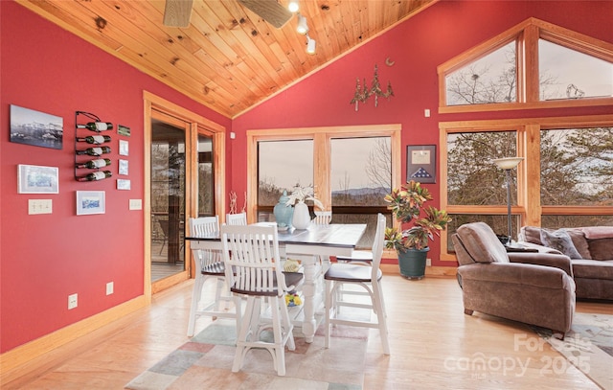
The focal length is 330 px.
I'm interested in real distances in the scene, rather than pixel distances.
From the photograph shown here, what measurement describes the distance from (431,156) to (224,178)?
3269 millimetres

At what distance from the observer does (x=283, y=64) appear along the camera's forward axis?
4.75m

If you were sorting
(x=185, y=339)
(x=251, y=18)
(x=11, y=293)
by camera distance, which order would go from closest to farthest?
(x=11, y=293) → (x=185, y=339) → (x=251, y=18)

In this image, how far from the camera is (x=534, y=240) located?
409 centimetres

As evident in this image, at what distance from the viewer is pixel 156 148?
13.3 feet

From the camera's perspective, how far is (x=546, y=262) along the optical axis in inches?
127

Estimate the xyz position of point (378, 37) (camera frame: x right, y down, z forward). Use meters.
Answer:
(1.12, -2.42, 5.11)

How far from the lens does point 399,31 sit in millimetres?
5051

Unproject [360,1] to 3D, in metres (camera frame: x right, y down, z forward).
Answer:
(0.68, -2.42, 4.13)

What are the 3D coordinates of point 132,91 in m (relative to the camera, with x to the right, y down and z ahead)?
(-1.81, -1.07, 3.44)

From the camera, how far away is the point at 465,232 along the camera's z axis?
323 cm

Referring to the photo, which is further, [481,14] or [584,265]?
[481,14]

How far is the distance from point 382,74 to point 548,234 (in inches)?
123

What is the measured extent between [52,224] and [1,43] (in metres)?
1.30

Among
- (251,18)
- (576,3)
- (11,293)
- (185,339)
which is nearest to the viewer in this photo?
(11,293)

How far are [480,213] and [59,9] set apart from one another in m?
5.30

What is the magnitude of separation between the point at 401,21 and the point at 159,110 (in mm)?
3760

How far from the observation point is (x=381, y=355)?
2465 mm

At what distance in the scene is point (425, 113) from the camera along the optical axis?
4.99 m

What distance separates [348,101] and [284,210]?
8.93 feet

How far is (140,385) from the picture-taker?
6.79ft

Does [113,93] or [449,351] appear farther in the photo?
[113,93]

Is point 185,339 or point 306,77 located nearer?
point 185,339
